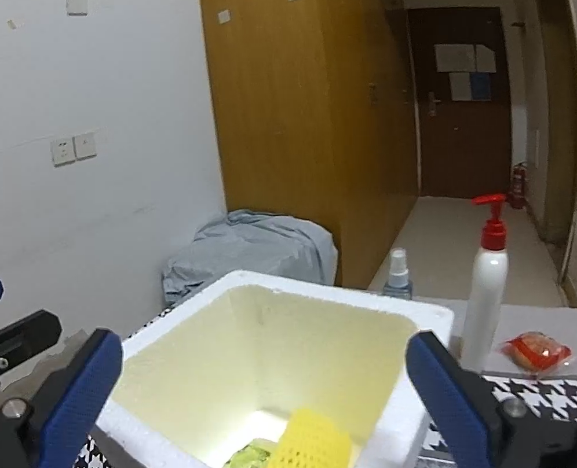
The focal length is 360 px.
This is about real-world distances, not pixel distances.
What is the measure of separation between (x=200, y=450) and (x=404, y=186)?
293.7cm

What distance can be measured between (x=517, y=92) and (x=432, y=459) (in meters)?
3.790

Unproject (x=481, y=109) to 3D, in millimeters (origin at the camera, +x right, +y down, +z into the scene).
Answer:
(2013, -1274, 3115)

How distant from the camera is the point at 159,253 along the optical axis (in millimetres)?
1394

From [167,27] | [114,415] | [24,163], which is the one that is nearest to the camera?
[114,415]

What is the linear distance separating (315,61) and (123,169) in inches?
33.76

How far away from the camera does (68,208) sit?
1.006m

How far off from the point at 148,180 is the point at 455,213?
2838mm

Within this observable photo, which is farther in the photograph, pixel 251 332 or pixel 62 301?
pixel 62 301

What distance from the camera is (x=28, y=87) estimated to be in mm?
810

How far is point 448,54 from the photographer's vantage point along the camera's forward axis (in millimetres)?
3071

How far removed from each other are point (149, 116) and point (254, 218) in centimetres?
66.6

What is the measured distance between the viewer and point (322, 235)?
4.873 feet

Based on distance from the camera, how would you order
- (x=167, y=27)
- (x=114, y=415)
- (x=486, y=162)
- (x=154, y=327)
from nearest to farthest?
(x=114, y=415) < (x=154, y=327) < (x=167, y=27) < (x=486, y=162)

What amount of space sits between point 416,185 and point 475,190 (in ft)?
2.208

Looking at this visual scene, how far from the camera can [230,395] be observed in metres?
0.283

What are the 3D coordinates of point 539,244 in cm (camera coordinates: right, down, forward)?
(195.5, 8.2, 226.0)

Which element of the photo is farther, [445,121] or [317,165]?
[445,121]

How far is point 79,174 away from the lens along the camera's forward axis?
1031mm

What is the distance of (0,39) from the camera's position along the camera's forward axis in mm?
680

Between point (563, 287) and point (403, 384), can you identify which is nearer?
point (403, 384)

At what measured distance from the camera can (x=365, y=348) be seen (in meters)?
0.236

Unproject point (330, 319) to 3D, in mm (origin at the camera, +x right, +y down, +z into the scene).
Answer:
(30, 61, 246)
